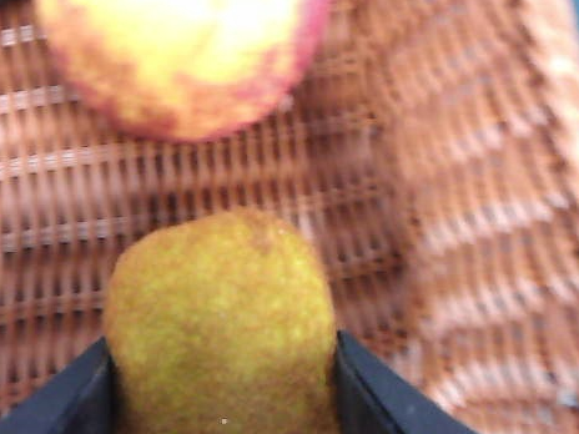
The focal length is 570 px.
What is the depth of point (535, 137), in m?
0.136
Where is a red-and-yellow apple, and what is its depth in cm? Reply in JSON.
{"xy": [182, 21], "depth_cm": 11.6}
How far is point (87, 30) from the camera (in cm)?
12.3
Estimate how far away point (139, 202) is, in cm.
17.2
